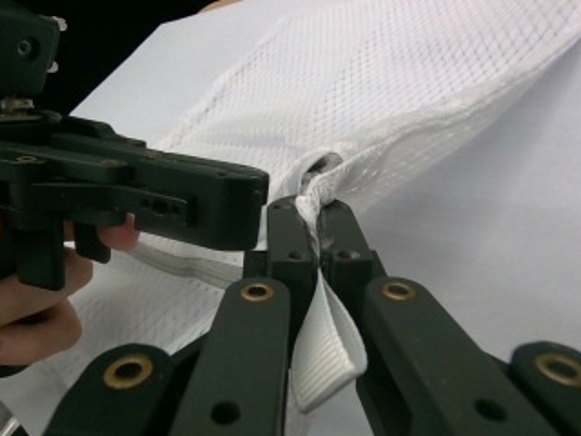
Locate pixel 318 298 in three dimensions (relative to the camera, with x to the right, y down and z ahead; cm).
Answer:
(0.6, 1.7, 8.2)

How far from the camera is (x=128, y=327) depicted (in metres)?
0.223

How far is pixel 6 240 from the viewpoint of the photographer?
14.8 cm

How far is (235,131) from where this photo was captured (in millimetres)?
324

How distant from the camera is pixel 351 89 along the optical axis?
283 millimetres

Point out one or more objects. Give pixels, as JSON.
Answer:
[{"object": "white woven band", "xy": [325, 355]}]

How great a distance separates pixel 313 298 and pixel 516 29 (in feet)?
0.804

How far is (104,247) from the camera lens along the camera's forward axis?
0.549 feet

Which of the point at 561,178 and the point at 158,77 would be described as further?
the point at 158,77

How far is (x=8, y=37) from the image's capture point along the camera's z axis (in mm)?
144

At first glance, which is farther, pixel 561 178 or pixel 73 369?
pixel 73 369

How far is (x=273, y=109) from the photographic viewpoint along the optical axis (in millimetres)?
315

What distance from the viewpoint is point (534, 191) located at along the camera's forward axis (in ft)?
0.556

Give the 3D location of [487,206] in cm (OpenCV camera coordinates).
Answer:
(8.7, -0.5, 17.5)

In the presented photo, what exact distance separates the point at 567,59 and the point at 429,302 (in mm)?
209

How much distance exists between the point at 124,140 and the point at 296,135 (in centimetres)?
13.8

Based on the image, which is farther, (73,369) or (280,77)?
(280,77)

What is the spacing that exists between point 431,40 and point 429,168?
4.93 inches
